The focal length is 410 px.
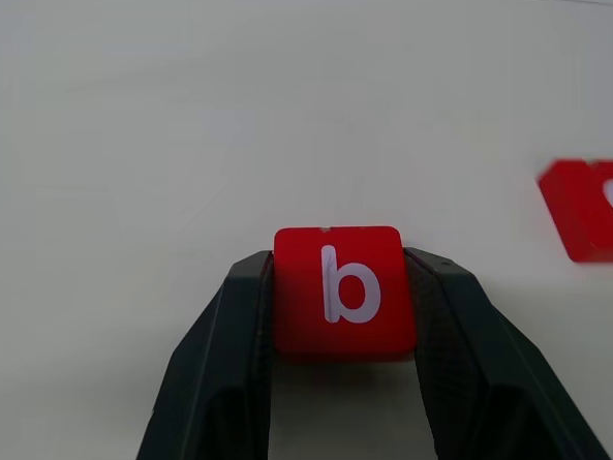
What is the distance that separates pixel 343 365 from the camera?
10.3cm

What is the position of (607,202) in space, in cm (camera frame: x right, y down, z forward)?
(8.6, -0.8, 11.8)

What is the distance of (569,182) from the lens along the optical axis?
12.1 cm

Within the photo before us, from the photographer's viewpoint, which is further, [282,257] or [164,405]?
[282,257]

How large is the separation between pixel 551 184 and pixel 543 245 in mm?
20

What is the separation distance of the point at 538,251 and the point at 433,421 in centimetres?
7.0

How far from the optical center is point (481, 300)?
0.232 ft

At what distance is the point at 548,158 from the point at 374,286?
9.2 cm

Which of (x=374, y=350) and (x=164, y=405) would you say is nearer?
(x=164, y=405)

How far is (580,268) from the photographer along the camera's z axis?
0.393 feet

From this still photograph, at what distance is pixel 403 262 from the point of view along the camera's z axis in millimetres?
93

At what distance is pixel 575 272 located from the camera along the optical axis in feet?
0.390

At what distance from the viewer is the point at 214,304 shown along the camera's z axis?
0.236 ft

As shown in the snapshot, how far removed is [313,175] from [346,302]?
5.4 cm

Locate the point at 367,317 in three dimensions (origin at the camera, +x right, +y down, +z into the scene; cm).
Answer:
(1.3, 1.9, 8.7)

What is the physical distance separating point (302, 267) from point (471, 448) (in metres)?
0.047

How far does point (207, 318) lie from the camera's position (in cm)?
7.0

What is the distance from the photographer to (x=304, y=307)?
3.48 inches

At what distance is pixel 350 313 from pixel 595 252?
0.248ft

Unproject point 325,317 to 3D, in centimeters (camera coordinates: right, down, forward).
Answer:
(0.4, 1.9, 8.7)
